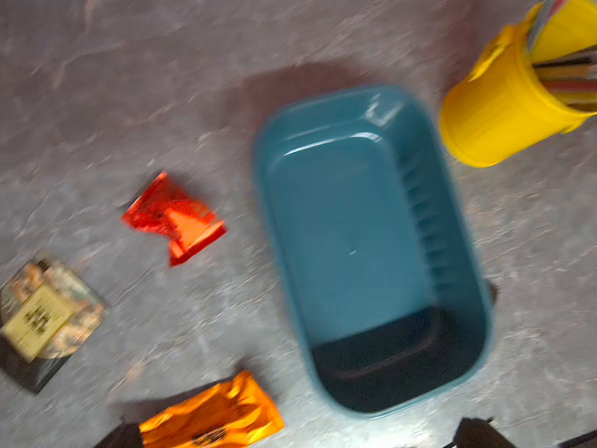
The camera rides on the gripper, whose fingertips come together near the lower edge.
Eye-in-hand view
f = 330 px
How far should I advance the hand so its fingertips are level with the red packet at (x=175, y=216) (inches)?
About 7.4 inches.
Forward gap along the gripper's pointing direction between gripper tips and the orange tea bag at (x=231, y=415) (inches)?
About 5.3 inches.
Work out how far left or right the red packet at (x=175, y=216) is from the claw. Measure in inches.
4.0 inches left.
What's the sideways correction so the jaws line up with the orange tea bag at (x=231, y=415) (inches)?
2.4 inches left.
